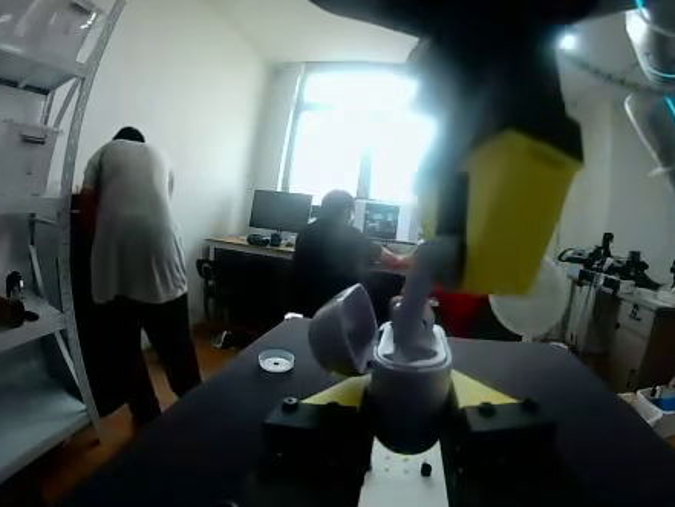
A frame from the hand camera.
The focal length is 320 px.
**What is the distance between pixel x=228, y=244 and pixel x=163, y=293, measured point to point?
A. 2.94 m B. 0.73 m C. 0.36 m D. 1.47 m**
D

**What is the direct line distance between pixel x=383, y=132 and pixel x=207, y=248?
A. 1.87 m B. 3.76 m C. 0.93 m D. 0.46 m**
A

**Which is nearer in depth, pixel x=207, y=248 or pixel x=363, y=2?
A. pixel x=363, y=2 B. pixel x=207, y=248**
A

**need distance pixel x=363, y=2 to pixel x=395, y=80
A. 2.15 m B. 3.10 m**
B

